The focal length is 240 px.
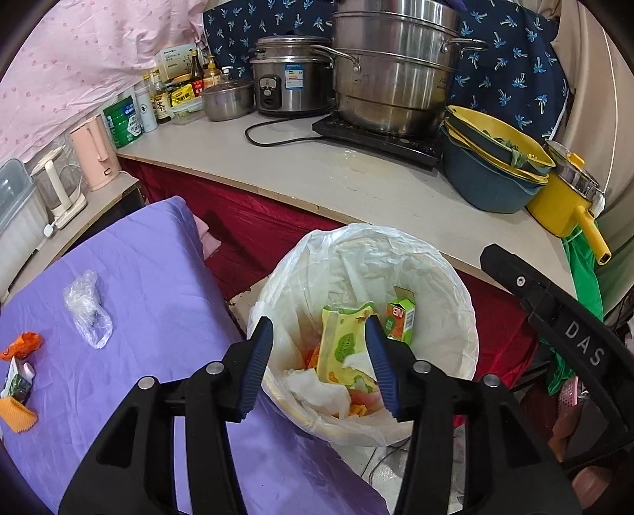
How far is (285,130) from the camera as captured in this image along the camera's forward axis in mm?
554

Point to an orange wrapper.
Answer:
(22, 345)

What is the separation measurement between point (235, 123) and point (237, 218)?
29.9cm

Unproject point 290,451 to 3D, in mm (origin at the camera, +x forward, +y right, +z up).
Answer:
(185, -28, -195)

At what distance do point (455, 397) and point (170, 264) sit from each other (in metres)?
0.373

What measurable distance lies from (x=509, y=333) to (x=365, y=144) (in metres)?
0.522

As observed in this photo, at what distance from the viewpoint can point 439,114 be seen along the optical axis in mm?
406

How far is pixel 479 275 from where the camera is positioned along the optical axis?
28.1 centimetres

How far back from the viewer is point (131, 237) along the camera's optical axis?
0.353 m

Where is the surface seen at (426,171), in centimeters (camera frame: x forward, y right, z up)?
(43.6, 21.9, 17.2)

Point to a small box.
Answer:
(16,382)

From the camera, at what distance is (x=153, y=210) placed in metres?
0.401

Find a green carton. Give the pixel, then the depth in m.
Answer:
(402, 319), 0.325 m

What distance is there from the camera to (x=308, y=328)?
36.9 centimetres

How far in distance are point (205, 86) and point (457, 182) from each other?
1004mm

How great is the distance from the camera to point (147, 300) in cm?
27.5

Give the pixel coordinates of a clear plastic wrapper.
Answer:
(86, 311)

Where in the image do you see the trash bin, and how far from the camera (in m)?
(456, 277), 0.266 m

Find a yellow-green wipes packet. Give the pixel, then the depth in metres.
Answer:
(345, 345), 0.326 metres

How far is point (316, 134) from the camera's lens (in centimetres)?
53.3

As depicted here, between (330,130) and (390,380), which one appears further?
(330,130)

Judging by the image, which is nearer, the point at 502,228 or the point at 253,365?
the point at 253,365
